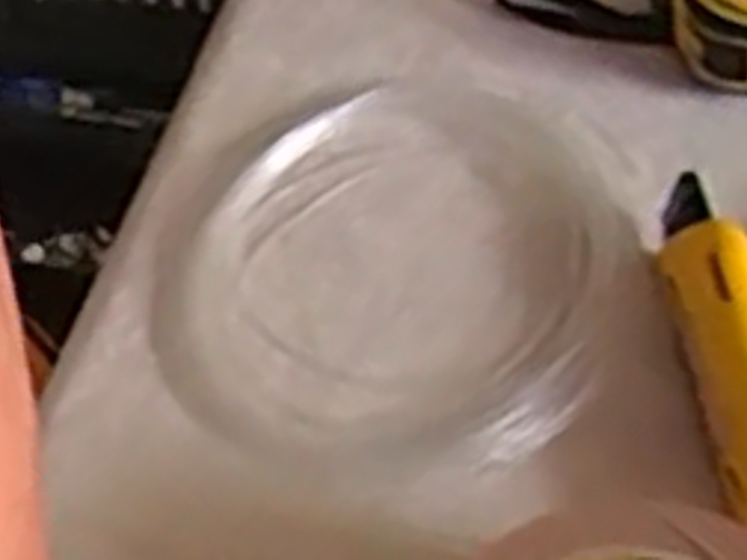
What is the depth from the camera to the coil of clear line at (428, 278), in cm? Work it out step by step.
Opposite edges: (177, 269), (633, 269)
Actual size parallel to the image plane ~ 14.8 cm
Apparent size = 633 - 177 = 456 px
Focal length ~ 1770 px
Depth = focal length * actual size / apparent size = 1770 * 14.8 / 456 = 57.4 cm
